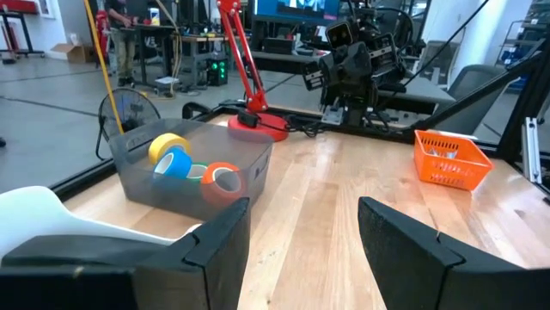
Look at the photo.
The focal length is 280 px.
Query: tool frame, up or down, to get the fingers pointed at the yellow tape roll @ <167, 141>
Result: Go down.
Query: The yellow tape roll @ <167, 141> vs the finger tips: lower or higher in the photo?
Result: The yellow tape roll @ <167, 141> is higher in the photo.
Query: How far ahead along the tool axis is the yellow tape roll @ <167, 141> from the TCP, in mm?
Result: I'd say 309 millimetres.
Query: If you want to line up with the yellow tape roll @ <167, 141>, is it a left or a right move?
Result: I'd say left.
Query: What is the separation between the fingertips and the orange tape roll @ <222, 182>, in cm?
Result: It measures 22.4 centimetres.
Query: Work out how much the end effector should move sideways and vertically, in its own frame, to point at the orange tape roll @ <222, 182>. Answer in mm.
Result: The gripper should go 74 millimetres left and 81 millimetres down.
